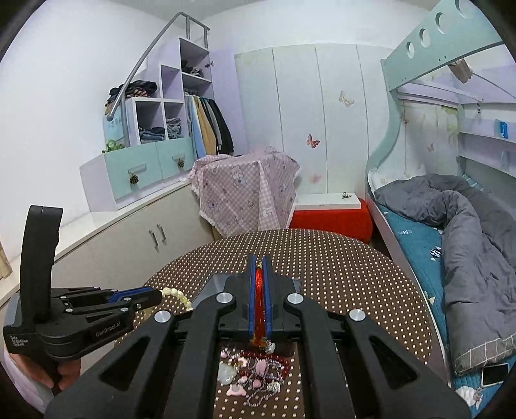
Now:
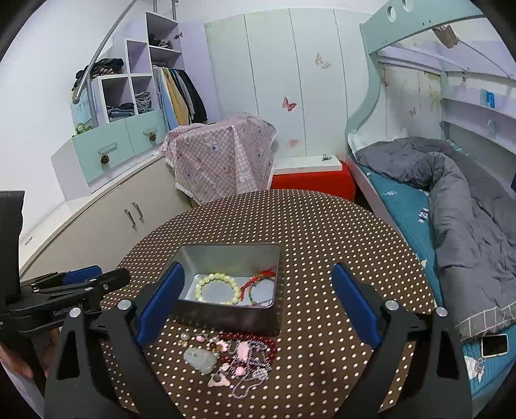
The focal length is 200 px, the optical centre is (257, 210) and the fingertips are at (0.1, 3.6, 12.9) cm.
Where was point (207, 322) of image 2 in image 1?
[230, 341]
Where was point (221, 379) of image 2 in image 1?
[238, 390]
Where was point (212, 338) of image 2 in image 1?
[234, 355]
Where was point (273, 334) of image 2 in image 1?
[288, 355]
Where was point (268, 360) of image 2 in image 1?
[281, 375]
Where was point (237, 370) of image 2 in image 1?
[254, 382]
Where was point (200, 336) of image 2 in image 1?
[223, 353]
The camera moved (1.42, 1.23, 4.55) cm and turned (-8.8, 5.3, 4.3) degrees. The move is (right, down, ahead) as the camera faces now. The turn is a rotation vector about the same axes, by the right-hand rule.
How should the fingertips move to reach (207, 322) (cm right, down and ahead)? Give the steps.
Match in image 1: (230, 341)
Lens distortion: too large to triangulate
Depth ~ 20.1 cm
Right of the camera ~ -5.8 cm
Down from the camera ~ 13.0 cm
Offset = (right, down, depth) - fingertips = (-5.8, 13.0, 20.1) - (0.1, 3.6, 12.9) = (-5.9, 9.4, 7.2) cm
Between the fingers? no
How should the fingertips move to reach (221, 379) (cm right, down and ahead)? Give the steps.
Match in image 1: (238, 390)
Lens distortion: too large to triangulate
Depth ~ 15.0 cm
Right of the camera ~ -3.8 cm
Down from the camera ~ 17.7 cm
Offset = (right, down, depth) - fingertips = (-3.8, 17.7, 15.0) - (0.1, 3.6, 12.9) = (-3.9, 14.1, 2.1) cm
Between the fingers? no
